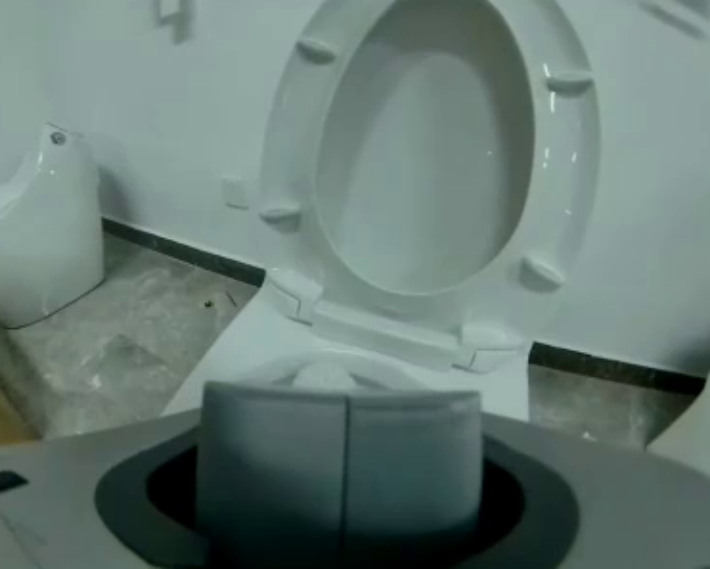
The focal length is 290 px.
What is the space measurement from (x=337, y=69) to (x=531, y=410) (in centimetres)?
86.1

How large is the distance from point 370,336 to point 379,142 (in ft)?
0.716

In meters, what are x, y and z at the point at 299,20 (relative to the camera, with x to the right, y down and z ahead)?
(-0.110, -0.541, 0.445)

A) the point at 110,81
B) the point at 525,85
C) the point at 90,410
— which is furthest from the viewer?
the point at 110,81

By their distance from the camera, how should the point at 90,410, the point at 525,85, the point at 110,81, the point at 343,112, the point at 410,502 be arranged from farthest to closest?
the point at 110,81, the point at 90,410, the point at 343,112, the point at 525,85, the point at 410,502

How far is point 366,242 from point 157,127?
84.1 centimetres

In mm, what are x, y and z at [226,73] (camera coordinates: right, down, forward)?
(-310, -508, 553)

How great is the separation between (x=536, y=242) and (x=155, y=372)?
0.850 m

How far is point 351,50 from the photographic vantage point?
22.5 cm

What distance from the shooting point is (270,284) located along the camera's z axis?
0.351 m

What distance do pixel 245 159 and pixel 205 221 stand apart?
29.6 cm

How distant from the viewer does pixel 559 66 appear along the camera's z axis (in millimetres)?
182

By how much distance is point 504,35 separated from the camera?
7.53 inches

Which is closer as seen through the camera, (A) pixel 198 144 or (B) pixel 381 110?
(B) pixel 381 110

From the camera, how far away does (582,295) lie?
2.045ft

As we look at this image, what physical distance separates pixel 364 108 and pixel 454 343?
10.76 inches

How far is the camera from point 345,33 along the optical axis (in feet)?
0.722

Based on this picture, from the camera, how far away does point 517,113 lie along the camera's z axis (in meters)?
0.226

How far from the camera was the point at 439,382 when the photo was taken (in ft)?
1.035

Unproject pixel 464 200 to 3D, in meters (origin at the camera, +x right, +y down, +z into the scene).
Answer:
(0.119, -0.089, 0.293)

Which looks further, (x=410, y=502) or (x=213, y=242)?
(x=213, y=242)

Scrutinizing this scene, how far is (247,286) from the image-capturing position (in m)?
0.938

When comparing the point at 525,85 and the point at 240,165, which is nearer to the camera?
the point at 525,85
